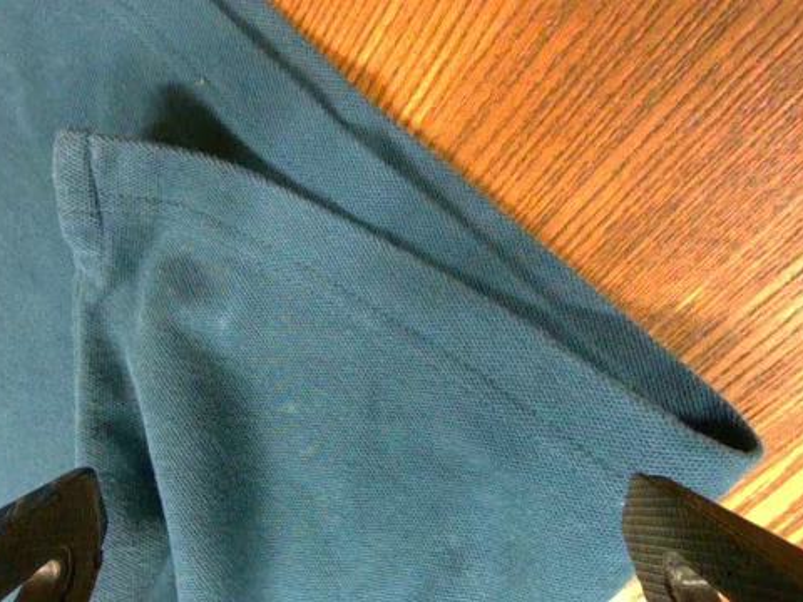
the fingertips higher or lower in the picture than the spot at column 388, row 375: Lower.
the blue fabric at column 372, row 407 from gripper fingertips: 6.0 cm.
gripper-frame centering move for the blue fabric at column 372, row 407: Left by 0.1 cm / down by 2.1 cm.
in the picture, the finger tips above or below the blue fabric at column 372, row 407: Below.
